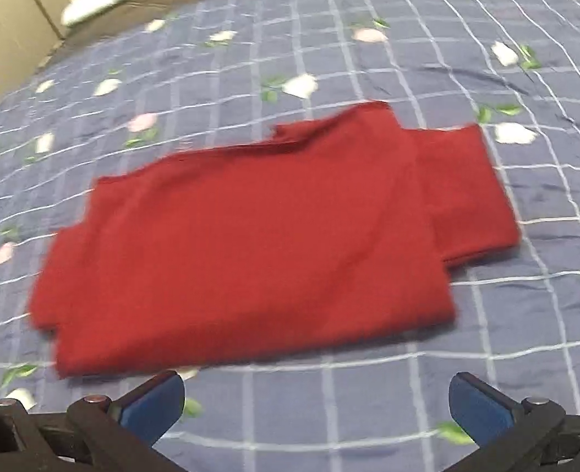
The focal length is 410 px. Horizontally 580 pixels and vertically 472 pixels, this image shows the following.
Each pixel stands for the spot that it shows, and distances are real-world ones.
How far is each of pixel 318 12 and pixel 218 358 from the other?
610 mm

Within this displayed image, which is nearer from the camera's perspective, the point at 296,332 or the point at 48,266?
the point at 296,332

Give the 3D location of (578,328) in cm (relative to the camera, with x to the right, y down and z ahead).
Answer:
(24.5, 7.3, 28.3)

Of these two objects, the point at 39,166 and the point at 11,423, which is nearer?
the point at 11,423

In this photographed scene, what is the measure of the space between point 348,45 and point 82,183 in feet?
1.505

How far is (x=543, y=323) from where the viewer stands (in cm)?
29.6

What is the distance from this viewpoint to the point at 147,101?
2.141 feet

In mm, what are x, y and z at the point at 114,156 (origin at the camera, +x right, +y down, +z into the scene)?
(-274, -129, 600)

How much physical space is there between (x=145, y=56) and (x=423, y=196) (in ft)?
2.142

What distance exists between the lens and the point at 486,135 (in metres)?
0.425

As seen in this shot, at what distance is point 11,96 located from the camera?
2.878ft

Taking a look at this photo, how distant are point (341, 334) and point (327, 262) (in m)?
0.073

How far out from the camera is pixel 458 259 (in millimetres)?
337

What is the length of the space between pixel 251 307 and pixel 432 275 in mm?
160

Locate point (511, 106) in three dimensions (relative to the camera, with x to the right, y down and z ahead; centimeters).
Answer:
(27.1, -16.8, 44.4)

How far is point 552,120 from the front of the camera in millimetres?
418

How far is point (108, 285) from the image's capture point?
1.395 feet

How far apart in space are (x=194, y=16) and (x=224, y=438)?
2.674ft

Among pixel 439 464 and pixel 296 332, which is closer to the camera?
pixel 439 464

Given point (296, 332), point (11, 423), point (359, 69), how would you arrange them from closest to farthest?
point (11, 423) → point (296, 332) → point (359, 69)

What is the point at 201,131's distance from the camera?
569 millimetres

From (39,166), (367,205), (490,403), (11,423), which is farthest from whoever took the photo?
(39,166)

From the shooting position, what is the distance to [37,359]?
424mm
